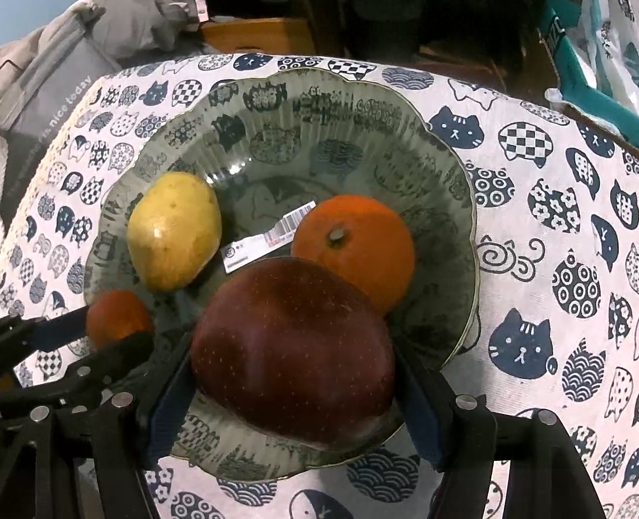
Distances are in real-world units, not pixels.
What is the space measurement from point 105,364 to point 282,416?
9.8cm

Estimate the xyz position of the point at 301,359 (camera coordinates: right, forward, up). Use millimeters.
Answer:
(-5, 78, -26)

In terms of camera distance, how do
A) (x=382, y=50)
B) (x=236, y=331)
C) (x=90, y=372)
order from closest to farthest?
1. (x=236, y=331)
2. (x=90, y=372)
3. (x=382, y=50)

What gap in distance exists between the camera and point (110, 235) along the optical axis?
0.194 m

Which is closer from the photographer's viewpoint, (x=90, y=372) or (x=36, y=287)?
(x=90, y=372)

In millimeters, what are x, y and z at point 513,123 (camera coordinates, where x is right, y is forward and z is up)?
(137, 168, 94)

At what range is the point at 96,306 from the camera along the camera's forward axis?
0.464 ft

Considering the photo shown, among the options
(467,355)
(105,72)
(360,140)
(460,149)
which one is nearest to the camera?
(467,355)

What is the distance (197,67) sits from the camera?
260 millimetres

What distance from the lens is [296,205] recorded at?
0.676ft

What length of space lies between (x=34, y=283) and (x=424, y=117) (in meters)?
0.434

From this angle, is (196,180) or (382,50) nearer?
(196,180)

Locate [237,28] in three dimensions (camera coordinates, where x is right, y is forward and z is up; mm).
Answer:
(-188, 577, 572)

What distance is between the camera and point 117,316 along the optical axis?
0.140 metres

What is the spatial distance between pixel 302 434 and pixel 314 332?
0.033 metres

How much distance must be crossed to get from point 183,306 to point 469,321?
182 millimetres

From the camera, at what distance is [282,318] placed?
8.1cm

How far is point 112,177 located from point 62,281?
12.6cm

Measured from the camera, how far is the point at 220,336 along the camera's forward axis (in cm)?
8.4

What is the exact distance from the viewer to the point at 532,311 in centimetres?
13.3

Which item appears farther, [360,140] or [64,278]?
[64,278]

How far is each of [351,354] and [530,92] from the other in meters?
0.507

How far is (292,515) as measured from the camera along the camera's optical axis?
0.444 feet
